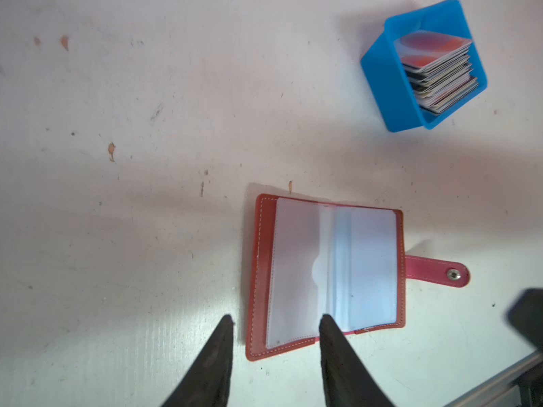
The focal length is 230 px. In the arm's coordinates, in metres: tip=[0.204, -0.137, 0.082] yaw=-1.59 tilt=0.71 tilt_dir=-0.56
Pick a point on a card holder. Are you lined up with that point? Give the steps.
Card holder: pixel (330, 260)
Spot straight below the gripper: (232, 290)
Error right in the image: about 0.078 m
Error up in the image: about 0.016 m
Image right, in the arm's axes = (cos(yaw), sin(yaw)) = (cos(-1.59), sin(-1.59)) = (-0.019, -1.000)
Image up, in the arm's axes = (-sin(yaw), cos(yaw)) = (1.000, -0.019)
Move = error right * image right + error up * image up = 0.078 * (-0.019, -1.000) + 0.016 * (1.000, -0.019) = (0.015, -0.078) m
Target = tip + move = (0.204, -0.137) + (0.015, -0.078) = (0.219, -0.215) m
Distance to move = sqrt(0.015^2 + (-0.078)^2) = 0.079 m
Lined up (within 0.02 m)? 0.079 >= 0.02, so no
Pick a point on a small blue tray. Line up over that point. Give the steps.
Small blue tray: pixel (441, 17)
Spot straight below the gripper: (232, 290)
Error right in the image: about 0.208 m
Error up in the image: about 0.249 m
Image right, in the arm's axes = (cos(yaw), sin(yaw)) = (cos(-1.59), sin(-1.59)) = (-0.019, -1.000)
Image up, in the arm's axes = (-sin(yaw), cos(yaw)) = (1.000, -0.019)
Move = error right * image right + error up * image up = 0.208 * (-0.019, -1.000) + 0.249 * (1.000, -0.019) = (0.245, -0.213) m
Target = tip + move = (0.204, -0.137) + (0.245, -0.213) = (0.449, -0.350) m
Distance to move = sqrt(0.245^2 + (-0.213)^2) = 0.325 m
Already lined up (within 0.02 m)? 0.325 >= 0.02, so no
